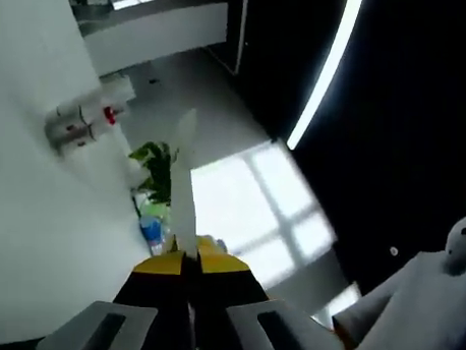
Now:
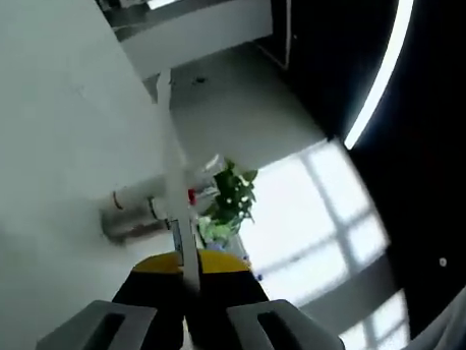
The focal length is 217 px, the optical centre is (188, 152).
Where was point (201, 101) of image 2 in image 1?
[152, 100]
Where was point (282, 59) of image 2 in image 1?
[232, 66]
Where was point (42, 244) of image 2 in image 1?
[9, 110]
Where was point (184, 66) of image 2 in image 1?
[139, 66]
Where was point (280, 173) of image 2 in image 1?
[223, 171]
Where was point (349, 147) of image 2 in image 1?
[292, 146]
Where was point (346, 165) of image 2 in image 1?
[289, 165]
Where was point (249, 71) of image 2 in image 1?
[200, 75]
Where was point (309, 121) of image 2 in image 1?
[254, 124]
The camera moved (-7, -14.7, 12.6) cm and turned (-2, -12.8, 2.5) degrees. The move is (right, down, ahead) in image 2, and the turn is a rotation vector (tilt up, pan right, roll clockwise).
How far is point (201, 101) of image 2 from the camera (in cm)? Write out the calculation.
Match in image 1: (152, 100)
Lens distortion: small
Corrected for the turn = (152, 100) rotated by (2, 12.8, -2.5) degrees = (198, 93)
Shift in y = 93 − 101 = -8 px, too small to triangulate
Depth by eye ≈ 320.1 cm
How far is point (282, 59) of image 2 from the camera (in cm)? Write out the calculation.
Match in image 1: (232, 66)
Lens distortion: too large to triangulate
Depth by eye ≈ 315.0 cm
